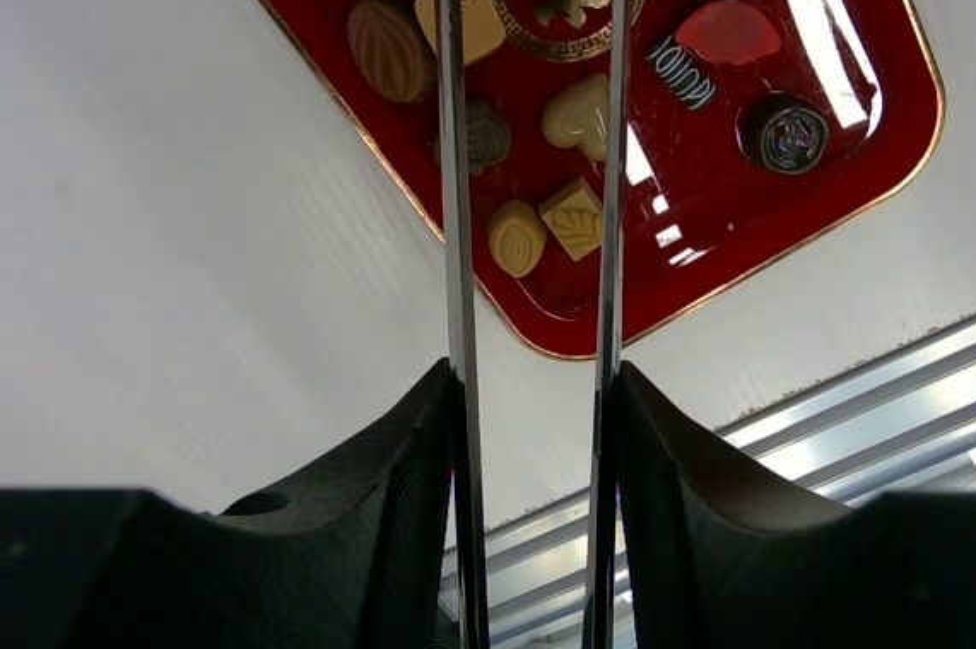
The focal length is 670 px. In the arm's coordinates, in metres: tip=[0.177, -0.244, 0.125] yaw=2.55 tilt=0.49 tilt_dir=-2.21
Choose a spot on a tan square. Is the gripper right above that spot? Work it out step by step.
Tan square: pixel (571, 214)
Where the gripper would land: (528, 247)
Gap right in the image ~ 0.015 m
Gap up in the image ~ 0.011 m
Image right, in the arm's axes = (cos(yaw), sin(yaw)) = (cos(2.55), sin(2.55)) = (-0.830, 0.558)
Image up, in the arm's axes = (-sin(yaw), cos(yaw)) = (-0.558, -0.830)
Move = gap right * image right + gap up * image up = 0.015 * (-0.830, 0.558) + 0.011 * (-0.558, -0.830) = (-0.019, -0.001) m
Target = tip + move = (0.177, -0.244) + (-0.019, -0.001) = (0.158, -0.245) m
Distance to move = sqrt((-0.019)**2 + (-0.001)**2) = 0.019 m
Lined up (within 0.02 m)? 0.019 < 0.02, so yes
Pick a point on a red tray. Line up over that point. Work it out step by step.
Red tray: pixel (711, 217)
Where the gripper would land: (528, 247)
Gap right in the image ~ 0.068 m
Gap up in the image ~ 0.006 m
Image right, in the arm's axes = (cos(yaw), sin(yaw)) = (cos(2.55), sin(2.55)) = (-0.830, 0.558)
Image up, in the arm's axes = (-sin(yaw), cos(yaw)) = (-0.558, -0.830)
Move = gap right * image right + gap up * image up = 0.068 * (-0.830, 0.558) + 0.006 * (-0.558, -0.830) = (-0.060, 0.033) m
Target = tip + move = (0.177, -0.244) + (-0.060, 0.033) = (0.117, -0.211) m
Distance to move = sqrt((-0.060)**2 + 0.033**2) = 0.068 m
Lined up to begin with (within 0.02 m)? 0.068 >= 0.02, so no
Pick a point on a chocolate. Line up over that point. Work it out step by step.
Chocolate: pixel (783, 132)
Where the gripper would land: (528, 247)
Gap right in the image ~ 0.086 m
Gap up in the image ~ 0.039 m
Image right, in the arm's axes = (cos(yaw), sin(yaw)) = (cos(2.55), sin(2.55)) = (-0.830, 0.558)
Image up, in the arm's axes = (-sin(yaw), cos(yaw)) = (-0.558, -0.830)
Move = gap right * image right + gap up * image up = 0.086 * (-0.830, 0.558) + 0.039 * (-0.558, -0.830) = (-0.093, 0.016) m
Target = tip + move = (0.177, -0.244) + (-0.093, 0.016) = (0.084, -0.228) m
Distance to move = sqrt((-0.093)**2 + 0.016**2) = 0.094 m
Lined up to begin with (within 0.02 m)? 0.094 >= 0.02, so no
